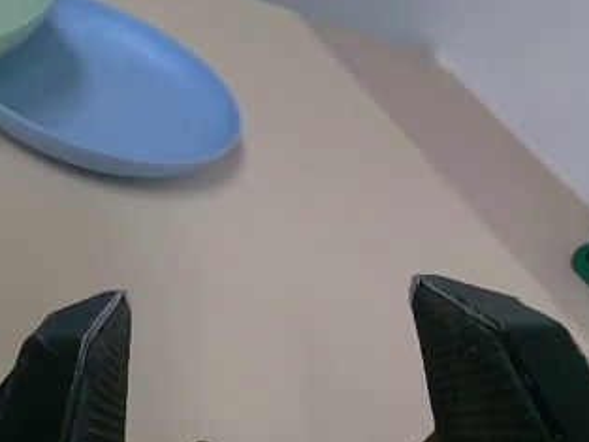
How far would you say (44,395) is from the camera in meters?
0.07

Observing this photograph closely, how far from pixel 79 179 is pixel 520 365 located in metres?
0.33

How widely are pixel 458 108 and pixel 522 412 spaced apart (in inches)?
28.86

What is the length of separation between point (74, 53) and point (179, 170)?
133 millimetres

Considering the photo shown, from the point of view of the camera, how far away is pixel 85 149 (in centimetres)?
35.9

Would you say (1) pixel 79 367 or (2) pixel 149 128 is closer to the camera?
(1) pixel 79 367

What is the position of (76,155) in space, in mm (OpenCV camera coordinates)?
(-109, -33, 361)

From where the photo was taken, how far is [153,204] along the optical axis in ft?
1.27

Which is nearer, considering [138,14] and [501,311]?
[501,311]

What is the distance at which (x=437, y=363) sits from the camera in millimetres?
98

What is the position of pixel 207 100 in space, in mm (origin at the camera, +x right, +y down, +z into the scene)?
(-57, -78, 484)

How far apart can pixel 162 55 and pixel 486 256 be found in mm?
266

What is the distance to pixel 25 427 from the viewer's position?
6.5 centimetres

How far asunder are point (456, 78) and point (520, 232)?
11.64 inches

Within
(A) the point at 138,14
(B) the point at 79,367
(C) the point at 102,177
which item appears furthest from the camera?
(A) the point at 138,14

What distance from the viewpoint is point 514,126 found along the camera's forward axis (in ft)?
2.61

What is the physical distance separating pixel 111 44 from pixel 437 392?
446mm

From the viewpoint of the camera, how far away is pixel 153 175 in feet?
1.27

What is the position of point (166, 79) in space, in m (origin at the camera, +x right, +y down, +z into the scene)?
(-0.085, -0.093, 0.492)

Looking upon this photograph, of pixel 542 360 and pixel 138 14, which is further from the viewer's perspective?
pixel 138 14

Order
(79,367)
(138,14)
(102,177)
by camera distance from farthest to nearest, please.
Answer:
1. (138,14)
2. (102,177)
3. (79,367)

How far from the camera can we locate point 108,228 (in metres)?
0.35

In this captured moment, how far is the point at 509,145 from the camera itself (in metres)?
0.76
